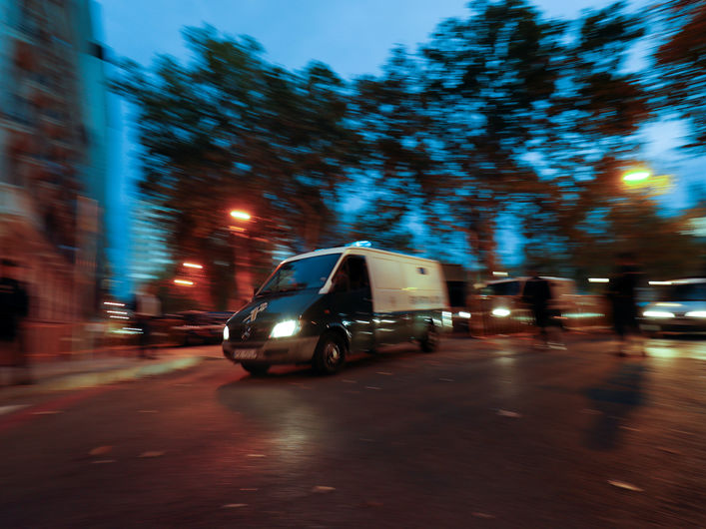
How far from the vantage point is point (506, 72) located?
48.3ft

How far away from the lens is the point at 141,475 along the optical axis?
2.90 meters

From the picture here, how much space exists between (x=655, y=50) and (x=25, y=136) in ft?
53.4

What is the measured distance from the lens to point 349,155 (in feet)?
59.5

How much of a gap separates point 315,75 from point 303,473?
1728 cm

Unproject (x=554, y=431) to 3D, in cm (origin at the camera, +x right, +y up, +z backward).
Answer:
(173, -143, -369)

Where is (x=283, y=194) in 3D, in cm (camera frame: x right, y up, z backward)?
(-288, 293, -1831)

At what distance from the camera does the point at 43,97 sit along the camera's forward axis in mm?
15814

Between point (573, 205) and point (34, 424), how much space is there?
15.6 meters

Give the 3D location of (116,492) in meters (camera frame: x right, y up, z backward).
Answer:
(-1.39, -1.35, -2.64)

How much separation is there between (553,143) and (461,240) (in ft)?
19.7

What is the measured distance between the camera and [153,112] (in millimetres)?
15977

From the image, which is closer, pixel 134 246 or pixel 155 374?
pixel 155 374

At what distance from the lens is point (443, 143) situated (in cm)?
1648

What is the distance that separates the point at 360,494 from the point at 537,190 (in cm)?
1425

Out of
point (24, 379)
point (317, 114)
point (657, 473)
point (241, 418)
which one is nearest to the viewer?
point (657, 473)

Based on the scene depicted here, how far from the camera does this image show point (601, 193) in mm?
14573

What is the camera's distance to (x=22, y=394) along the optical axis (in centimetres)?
650

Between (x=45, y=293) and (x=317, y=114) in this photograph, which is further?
(x=317, y=114)

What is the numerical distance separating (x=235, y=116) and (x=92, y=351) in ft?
30.8

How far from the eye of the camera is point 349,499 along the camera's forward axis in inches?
97.6

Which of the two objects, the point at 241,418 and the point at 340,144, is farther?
the point at 340,144

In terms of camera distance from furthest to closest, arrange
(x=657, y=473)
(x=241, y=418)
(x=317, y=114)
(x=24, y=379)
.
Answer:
(x=317, y=114), (x=24, y=379), (x=241, y=418), (x=657, y=473)
